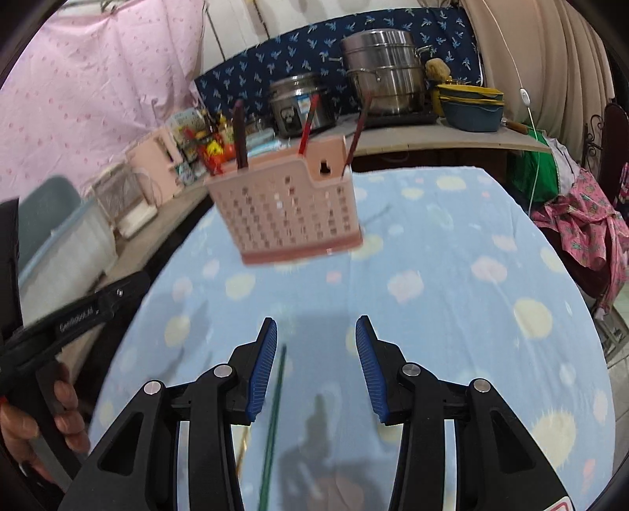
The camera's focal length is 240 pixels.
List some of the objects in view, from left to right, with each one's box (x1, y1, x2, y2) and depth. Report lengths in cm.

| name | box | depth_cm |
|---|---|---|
| pink plastic basket | [205, 136, 362, 264] | 29.1 |
| red chopstick | [233, 99, 248, 170] | 20.0 |
| blue plastic basin | [441, 100, 504, 132] | 53.2 |

